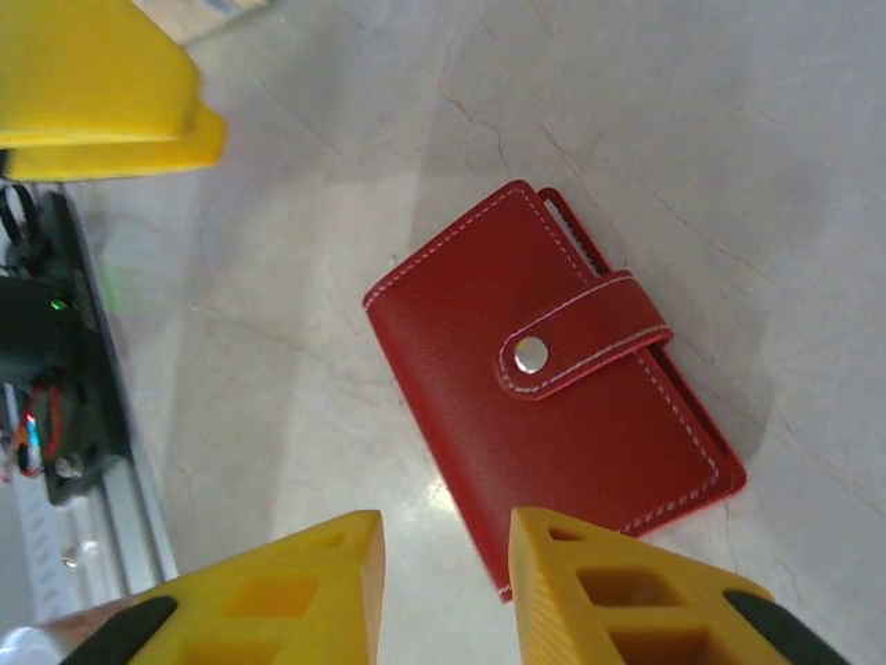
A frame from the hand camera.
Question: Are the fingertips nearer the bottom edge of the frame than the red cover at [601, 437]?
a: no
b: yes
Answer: b

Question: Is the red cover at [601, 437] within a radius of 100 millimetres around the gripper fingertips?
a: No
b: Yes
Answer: b

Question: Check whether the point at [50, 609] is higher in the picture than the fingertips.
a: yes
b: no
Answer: b

